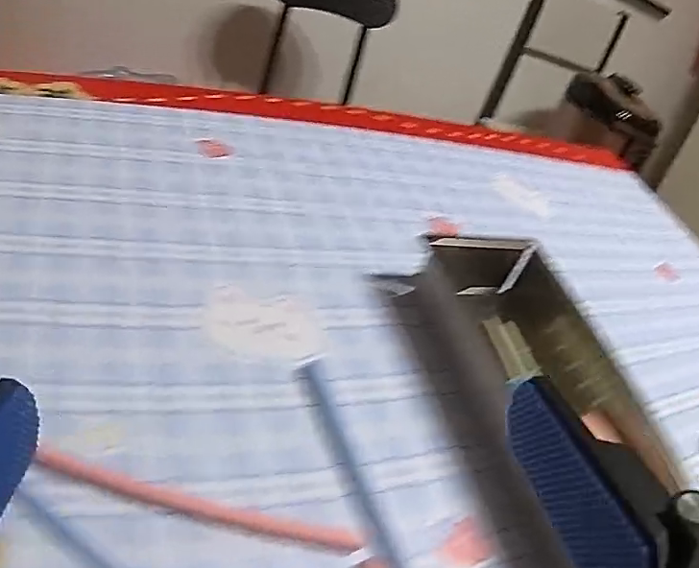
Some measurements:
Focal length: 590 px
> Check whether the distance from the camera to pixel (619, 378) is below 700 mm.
Yes.
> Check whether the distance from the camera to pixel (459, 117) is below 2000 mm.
Yes.
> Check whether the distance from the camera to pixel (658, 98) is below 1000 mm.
No.
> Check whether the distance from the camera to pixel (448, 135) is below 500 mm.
No.
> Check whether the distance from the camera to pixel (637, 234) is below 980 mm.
Yes.
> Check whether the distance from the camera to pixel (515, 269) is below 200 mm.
No.
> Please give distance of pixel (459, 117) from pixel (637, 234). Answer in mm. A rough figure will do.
1066 mm.
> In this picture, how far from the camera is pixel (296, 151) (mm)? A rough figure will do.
460 mm.
